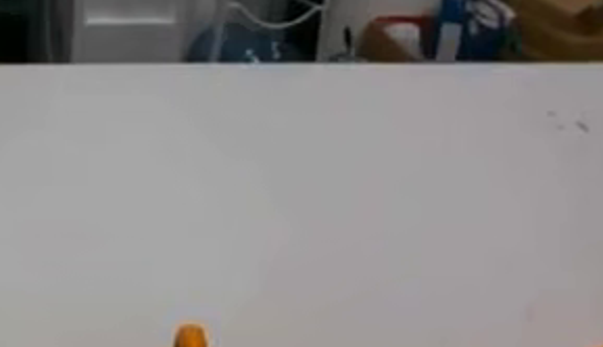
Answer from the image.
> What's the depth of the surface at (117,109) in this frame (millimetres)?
562 millimetres
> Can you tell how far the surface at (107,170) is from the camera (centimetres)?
48.0 centimetres
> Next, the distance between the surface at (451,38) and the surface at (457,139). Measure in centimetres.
192.5 centimetres
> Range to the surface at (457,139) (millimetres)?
650 millimetres
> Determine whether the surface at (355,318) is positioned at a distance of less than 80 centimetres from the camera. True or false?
true
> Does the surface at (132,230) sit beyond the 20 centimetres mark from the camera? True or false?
true
